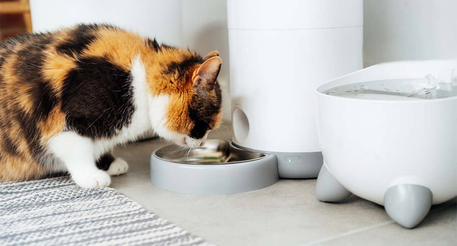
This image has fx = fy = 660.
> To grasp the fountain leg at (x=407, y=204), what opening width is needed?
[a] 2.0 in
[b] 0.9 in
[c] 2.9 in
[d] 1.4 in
[a]
